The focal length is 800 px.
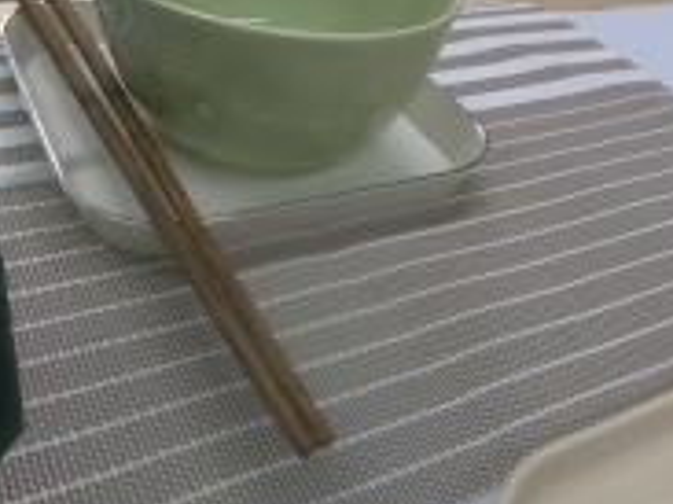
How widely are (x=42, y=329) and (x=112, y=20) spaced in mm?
94

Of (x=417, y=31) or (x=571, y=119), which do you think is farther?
(x=571, y=119)

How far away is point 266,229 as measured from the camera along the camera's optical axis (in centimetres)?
25.1

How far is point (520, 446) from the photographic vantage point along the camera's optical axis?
0.207 m

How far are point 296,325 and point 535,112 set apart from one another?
0.178m

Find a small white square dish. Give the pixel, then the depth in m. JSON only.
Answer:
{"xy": [410, 156], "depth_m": 0.296}

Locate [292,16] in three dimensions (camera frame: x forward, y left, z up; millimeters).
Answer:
(313, 18, 94)

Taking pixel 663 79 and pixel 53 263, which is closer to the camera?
pixel 53 263

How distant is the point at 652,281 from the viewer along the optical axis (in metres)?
0.271

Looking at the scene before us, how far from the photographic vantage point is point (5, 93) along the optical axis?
29.1 cm

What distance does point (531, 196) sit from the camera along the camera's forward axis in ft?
0.977

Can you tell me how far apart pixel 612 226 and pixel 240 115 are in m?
0.143

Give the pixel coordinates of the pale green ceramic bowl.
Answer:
(273, 23)

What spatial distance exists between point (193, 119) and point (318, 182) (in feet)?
0.165

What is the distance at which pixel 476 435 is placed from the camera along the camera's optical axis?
0.207 meters

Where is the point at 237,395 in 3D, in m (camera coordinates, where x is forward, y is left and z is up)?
(0.205, 0.025, -0.036)

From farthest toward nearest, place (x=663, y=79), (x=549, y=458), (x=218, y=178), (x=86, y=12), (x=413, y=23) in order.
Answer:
(x=663, y=79)
(x=86, y=12)
(x=413, y=23)
(x=218, y=178)
(x=549, y=458)

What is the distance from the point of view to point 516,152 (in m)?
0.322

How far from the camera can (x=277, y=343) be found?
20.4cm
